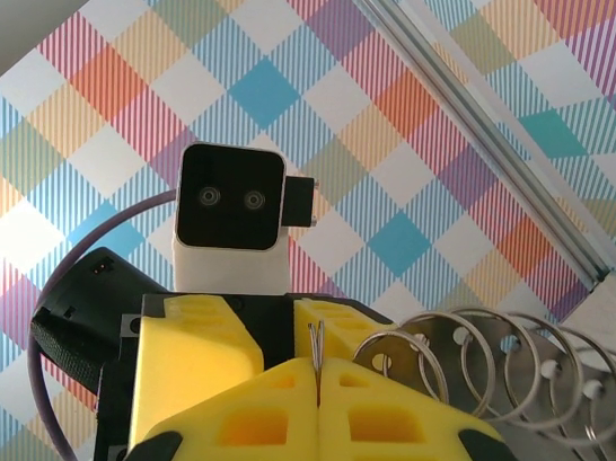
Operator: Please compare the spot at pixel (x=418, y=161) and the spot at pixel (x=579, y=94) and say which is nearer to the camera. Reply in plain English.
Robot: The spot at pixel (x=579, y=94) is closer.
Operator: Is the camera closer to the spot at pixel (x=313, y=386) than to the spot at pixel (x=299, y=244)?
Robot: yes
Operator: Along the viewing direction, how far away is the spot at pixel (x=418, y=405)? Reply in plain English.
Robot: The camera is 7.1 cm from the spot at pixel (x=418, y=405).
